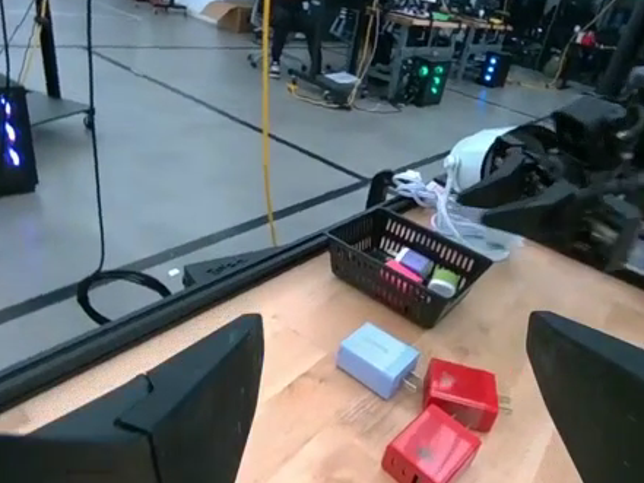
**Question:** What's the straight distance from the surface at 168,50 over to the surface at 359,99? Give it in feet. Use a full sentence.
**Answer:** The real-world distance between the surface at 168,50 and the surface at 359,99 is approximately 7.1 ft.

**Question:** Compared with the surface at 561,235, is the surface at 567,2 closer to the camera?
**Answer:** Nope.

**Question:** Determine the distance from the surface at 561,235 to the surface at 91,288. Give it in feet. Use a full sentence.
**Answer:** In the real scene, the surface at 561,235 and the surface at 91,288 are separated by 4.8 ft, point to point.

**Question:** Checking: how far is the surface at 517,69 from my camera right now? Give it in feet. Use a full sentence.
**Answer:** From where the picture was taken, the surface at 517,69 is about 19.6 ft away.

